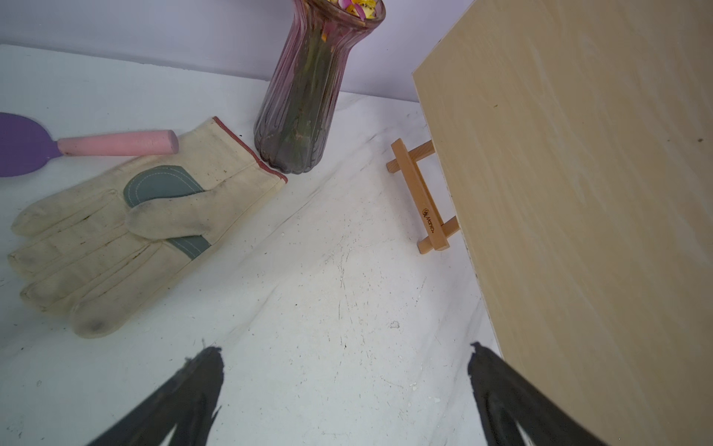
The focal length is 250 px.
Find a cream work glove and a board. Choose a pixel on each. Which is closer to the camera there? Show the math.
Cream work glove: pixel (134, 230), depth ≈ 24.4 cm
Board: pixel (578, 193), depth ≈ 21.7 cm
Compare the depths: 21.7 < 24.4
Closer: board
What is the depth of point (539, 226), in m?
0.24
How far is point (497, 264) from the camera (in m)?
0.27
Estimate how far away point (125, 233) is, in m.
0.24
